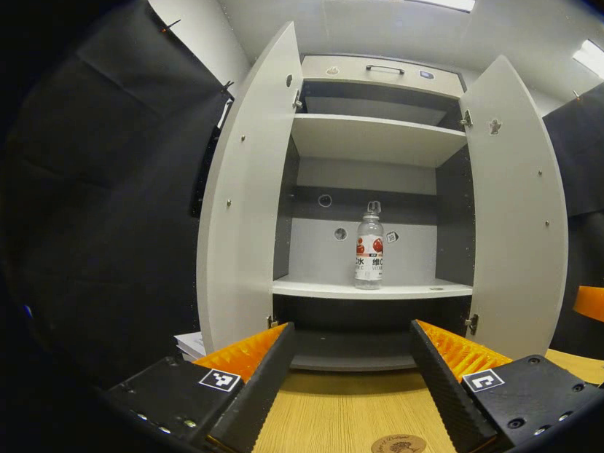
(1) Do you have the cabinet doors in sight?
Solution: yes
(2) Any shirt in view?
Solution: no
